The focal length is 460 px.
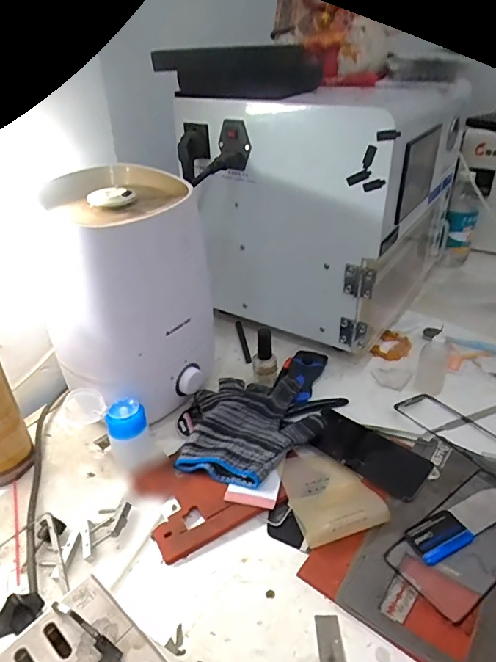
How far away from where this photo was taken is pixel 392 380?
60.4 cm

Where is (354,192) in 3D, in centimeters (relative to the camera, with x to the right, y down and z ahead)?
(12.0, -15.6, 51.5)

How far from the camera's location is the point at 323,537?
405 millimetres

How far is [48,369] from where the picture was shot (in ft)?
1.96

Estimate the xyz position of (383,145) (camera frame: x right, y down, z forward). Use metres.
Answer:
(0.141, -0.193, 0.476)

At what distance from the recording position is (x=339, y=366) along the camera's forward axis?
0.63 metres

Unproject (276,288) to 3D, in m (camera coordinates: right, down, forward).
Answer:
(0.040, -0.061, 0.650)

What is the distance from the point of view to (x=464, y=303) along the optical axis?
29.62 inches

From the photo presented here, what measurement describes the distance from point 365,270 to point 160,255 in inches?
9.89

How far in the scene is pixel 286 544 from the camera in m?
0.42

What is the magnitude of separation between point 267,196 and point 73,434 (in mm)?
381

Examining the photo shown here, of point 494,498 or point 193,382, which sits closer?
point 494,498

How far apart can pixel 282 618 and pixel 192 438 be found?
0.19 meters

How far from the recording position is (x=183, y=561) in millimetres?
413

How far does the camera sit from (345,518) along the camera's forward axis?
0.41 m

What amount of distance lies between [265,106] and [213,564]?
0.49 meters

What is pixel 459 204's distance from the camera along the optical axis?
0.89 m

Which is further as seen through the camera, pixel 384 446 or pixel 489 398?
pixel 489 398

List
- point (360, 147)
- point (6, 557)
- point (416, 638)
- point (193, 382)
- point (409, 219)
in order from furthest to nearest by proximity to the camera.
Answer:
point (409, 219)
point (193, 382)
point (360, 147)
point (6, 557)
point (416, 638)

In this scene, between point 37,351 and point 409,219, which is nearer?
point 37,351

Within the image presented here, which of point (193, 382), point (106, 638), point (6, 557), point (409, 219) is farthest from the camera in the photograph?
point (409, 219)

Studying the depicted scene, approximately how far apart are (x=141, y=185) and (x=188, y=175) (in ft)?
0.34

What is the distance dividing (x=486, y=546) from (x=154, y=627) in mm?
291
